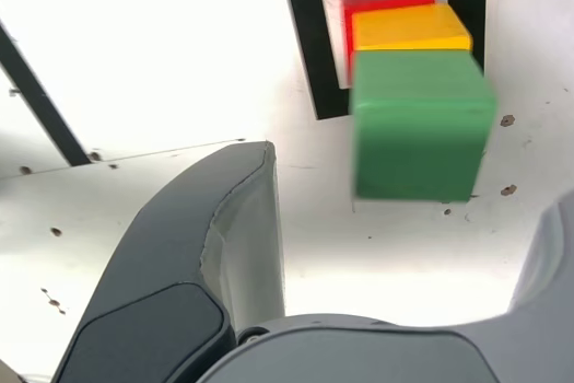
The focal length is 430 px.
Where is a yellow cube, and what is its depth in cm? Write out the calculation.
Position in the image: (428, 26)
Endpoints: (353, 26), (464, 26)
Size in the image = 464 - 353 = 111 px
Actual size ≈ 4.2 cm
Distance from the camera = focal length * actual size / size in the image = 430 * 4.2 / 111 = 16.3 cm
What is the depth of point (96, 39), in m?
0.253
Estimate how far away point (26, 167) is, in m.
0.326
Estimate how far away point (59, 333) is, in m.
0.483
